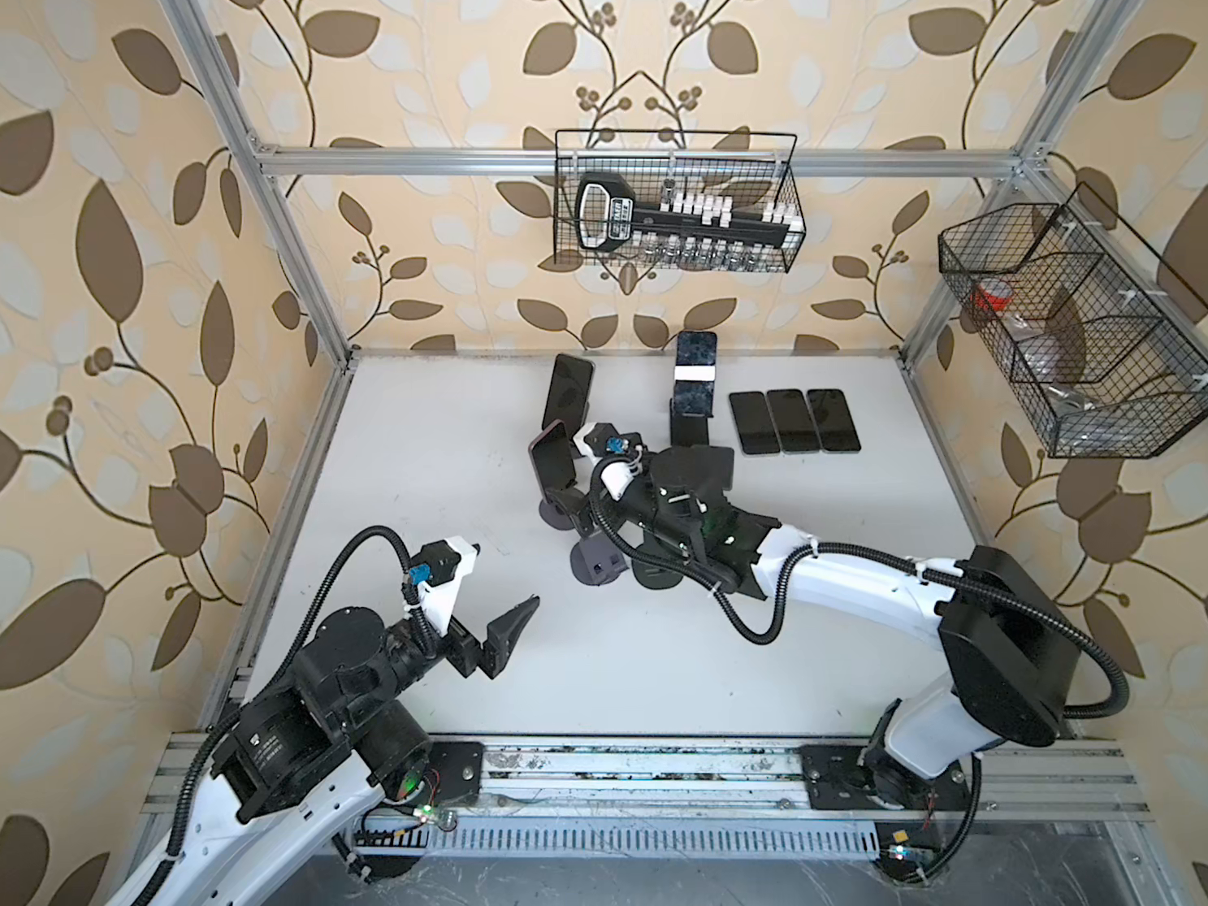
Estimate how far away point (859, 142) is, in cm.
92.5
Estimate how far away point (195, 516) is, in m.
0.837
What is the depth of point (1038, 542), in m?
0.918
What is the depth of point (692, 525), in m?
0.624
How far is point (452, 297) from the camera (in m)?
1.163
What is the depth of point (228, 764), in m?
0.493
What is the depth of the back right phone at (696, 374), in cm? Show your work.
Physical size ≈ 15.4 cm
Opposite edges: (693, 418), (698, 329)
Size in pixels = √((698 − 693)² + (418 − 329)²) = 89 px
Focal length ≈ 600 px
Distance from the camera = focal length × physical size ÷ size in pixels = 600 × 15.4 ÷ 89 = 103.8 cm
